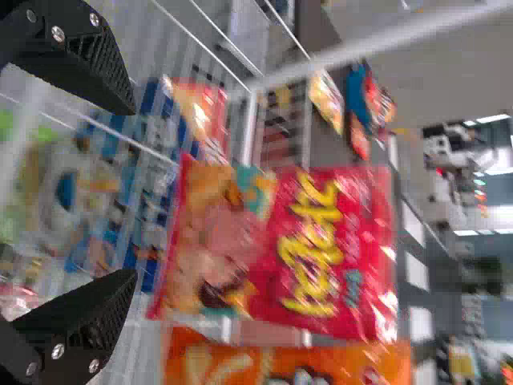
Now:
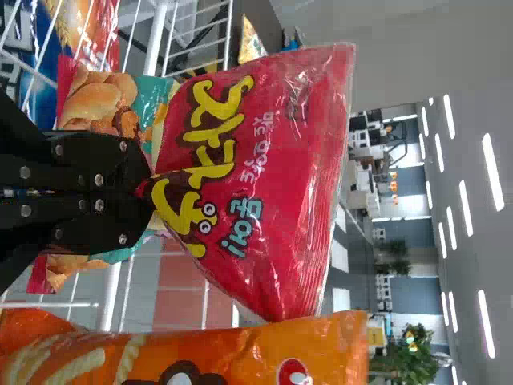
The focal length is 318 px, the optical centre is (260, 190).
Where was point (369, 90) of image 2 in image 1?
[444, 102]
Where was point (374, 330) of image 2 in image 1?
[460, 357]
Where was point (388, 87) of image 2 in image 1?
[466, 98]
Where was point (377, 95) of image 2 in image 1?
[453, 106]
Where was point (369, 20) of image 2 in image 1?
[440, 34]
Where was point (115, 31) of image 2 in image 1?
[225, 121]
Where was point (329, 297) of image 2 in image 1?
[407, 315]
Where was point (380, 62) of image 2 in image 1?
[455, 73]
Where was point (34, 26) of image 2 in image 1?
[178, 131]
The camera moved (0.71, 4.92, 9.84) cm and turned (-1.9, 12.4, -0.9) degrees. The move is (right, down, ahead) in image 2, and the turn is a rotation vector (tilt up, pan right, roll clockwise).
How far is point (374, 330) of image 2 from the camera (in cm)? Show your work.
Match in image 1: (460, 357)
Lens distortion: small
With the camera's turn undone = (460, 357) rotated by (1.9, -12.4, 0.9) degrees = (370, 330)
Parallax in x = 370 - 374 = -4 px, too small to triangulate
Depth ≈ 585.7 cm
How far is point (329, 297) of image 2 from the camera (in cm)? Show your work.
Match in image 1: (407, 315)
Lens distortion: small
With the camera's turn undone = (407, 315) rotated by (1.9, -12.4, 0.9) degrees = (327, 296)
Parallax in x = 327 - 329 = -2 px, too small to triangulate
Depth ≈ 493.0 cm
